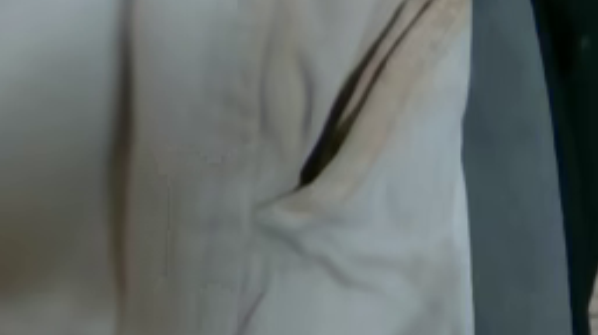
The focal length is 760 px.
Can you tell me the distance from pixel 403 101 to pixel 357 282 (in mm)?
38

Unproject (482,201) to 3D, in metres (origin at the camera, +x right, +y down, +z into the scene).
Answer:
(0.040, 0.007, 0.173)

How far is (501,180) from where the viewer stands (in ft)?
0.571

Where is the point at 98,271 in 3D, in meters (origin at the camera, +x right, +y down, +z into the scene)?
(-0.043, 0.022, 0.159)

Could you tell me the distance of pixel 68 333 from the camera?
6.27 inches

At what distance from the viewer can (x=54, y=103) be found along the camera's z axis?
0.153 m

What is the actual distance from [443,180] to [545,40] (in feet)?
0.164

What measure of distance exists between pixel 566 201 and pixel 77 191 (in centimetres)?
11.0

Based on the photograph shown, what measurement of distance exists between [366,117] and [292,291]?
39 millimetres

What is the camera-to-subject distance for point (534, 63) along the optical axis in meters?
0.178

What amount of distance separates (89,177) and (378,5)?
0.069m

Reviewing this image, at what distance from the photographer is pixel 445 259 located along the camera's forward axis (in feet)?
0.529

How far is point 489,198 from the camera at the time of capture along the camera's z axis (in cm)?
17.3

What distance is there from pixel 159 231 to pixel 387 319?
5.0 centimetres

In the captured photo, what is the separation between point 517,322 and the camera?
17.1cm

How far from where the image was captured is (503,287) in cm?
17.1

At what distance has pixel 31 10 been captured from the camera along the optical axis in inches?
5.96

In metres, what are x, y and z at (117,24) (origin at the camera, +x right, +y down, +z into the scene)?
(-0.037, -0.029, 0.151)
